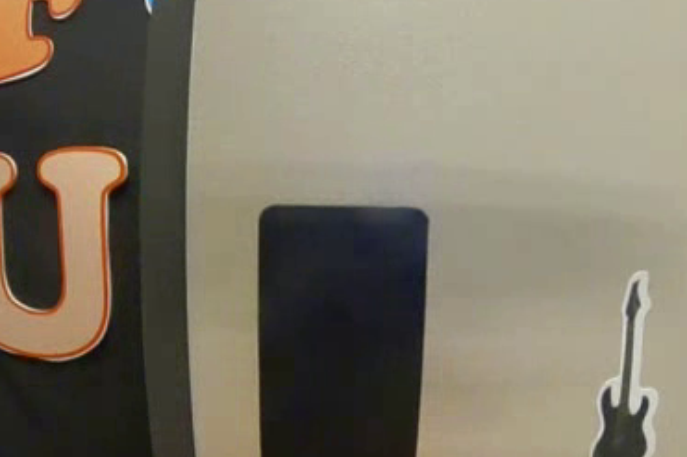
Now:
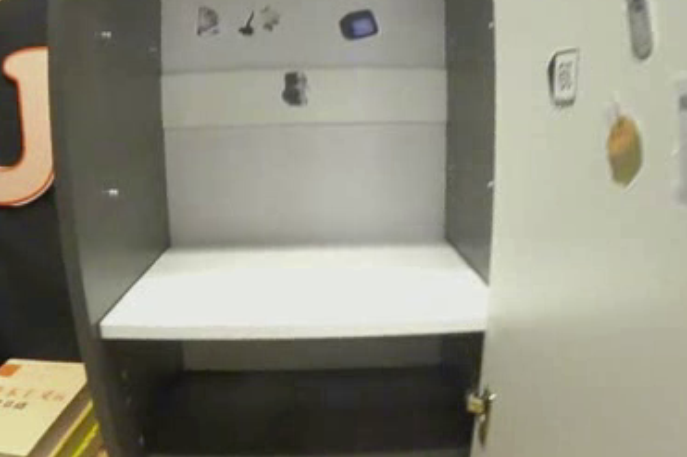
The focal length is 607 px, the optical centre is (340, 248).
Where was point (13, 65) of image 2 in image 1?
[52, 169]
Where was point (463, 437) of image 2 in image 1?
out of view
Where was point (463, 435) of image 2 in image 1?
out of view
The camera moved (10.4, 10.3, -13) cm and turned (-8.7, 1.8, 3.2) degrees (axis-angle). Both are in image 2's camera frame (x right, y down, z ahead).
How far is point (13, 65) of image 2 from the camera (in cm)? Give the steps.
In image 1: (52, 169)
Lens distortion: too large to triangulate
Depth ≈ 80.1 cm
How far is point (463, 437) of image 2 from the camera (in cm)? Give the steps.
In image 1: out of view, so can't triangulate
Depth ≈ 59.5 cm
